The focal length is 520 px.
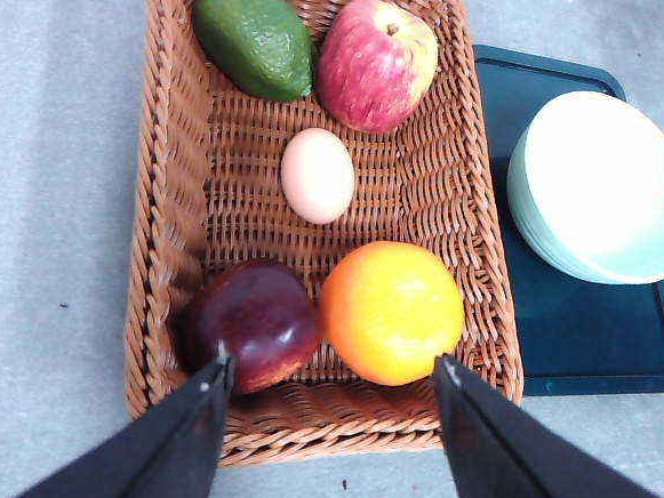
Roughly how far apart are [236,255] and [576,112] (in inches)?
10.53

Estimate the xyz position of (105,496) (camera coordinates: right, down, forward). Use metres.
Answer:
(-0.031, 0.034, 0.073)

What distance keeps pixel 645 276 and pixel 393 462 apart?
208 mm

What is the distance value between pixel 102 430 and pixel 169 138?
0.15 m

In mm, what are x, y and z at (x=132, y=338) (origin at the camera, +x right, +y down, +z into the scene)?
(-86, 38, 225)

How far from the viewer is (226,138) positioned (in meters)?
0.33

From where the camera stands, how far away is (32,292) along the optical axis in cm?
27.7

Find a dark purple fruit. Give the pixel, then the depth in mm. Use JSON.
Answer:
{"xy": [257, 321], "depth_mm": 236}

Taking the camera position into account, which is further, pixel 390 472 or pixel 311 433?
pixel 390 472

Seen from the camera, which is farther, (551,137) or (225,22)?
(551,137)

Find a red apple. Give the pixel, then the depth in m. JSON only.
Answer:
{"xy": [380, 63], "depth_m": 0.292}

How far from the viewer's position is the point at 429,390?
29.8cm

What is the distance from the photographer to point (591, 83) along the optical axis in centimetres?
45.3

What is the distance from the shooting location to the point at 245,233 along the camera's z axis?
31.3 centimetres

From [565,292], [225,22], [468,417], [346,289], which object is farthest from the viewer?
[565,292]

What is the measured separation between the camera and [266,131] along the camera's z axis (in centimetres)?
33.4

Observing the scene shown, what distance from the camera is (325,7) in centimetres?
35.1

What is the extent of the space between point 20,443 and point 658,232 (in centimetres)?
42.1

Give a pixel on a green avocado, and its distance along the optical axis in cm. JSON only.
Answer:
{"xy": [253, 32], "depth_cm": 29.2}

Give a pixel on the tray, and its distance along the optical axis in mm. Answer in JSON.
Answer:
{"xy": [575, 328], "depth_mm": 375}

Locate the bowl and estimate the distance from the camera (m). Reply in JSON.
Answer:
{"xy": [604, 191], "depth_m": 0.404}

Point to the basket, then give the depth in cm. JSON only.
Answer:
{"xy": [169, 201], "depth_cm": 25.2}

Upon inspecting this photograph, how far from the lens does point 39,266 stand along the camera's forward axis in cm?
28.2
